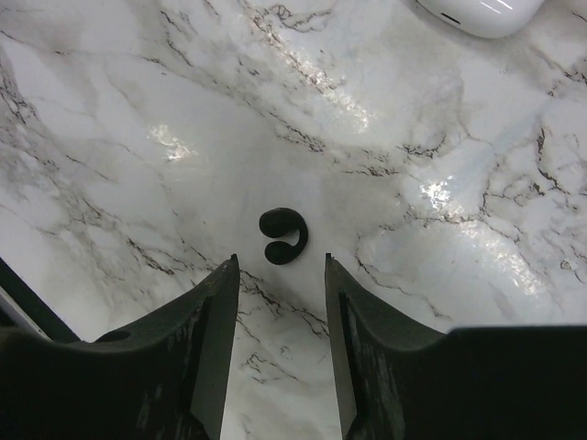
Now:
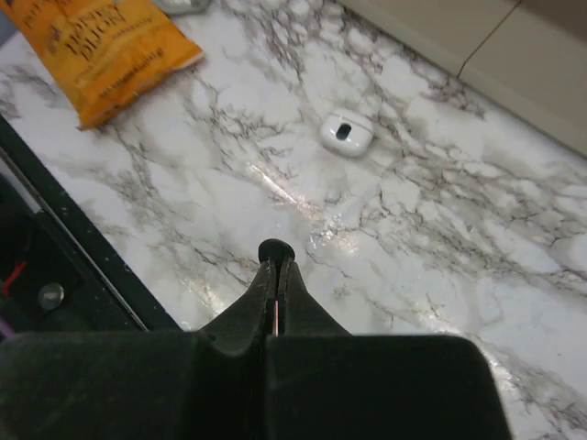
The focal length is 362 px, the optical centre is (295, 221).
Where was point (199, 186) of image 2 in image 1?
[122, 103]
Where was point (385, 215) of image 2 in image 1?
[544, 191]
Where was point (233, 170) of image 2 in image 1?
[193, 67]
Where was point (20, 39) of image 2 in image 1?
out of view
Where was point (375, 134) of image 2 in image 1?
out of view
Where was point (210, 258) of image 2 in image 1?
[160, 260]
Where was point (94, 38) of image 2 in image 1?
out of view
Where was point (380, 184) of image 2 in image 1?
[543, 114]
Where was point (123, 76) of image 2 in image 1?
out of view
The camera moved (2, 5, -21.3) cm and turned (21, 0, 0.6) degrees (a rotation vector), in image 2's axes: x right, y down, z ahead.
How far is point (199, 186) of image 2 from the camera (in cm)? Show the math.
In image 1: (122, 103)
Lens distortion: small
Corrected for the turn = (122, 103) rotated by (-21, 0, -0.6) degrees = (130, 241)
Parallax in x = 130 - 199 = -69 px
Pixels from centre = 130 - 295 = -165 px
Depth = (focal length × move right - pixels from centre × move ahead) / parallax = (362 × 2 - (-165) × (-21.3)) / (-69) = (724 - 3514.5) / (-69) = -2790.5 / (-69) = 40.4 cm
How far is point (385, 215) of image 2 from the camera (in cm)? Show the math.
In image 1: (544, 191)
Lens distortion: small
Corrected for the turn = (544, 191) rotated by (-21, 0, -0.6) degrees = (554, 324)
Parallax in x = 554 - 385 = 169 px
Pixels from centre = 554 - 295 = 259 px
Depth = (focal length × move right - pixels from centre × move ahead) / parallax = (362 × 2 - 259 × (-21.3)) / 169 = (724 - (-5516.7)) / 169 = 6240.7 / 169 = 36.9 cm
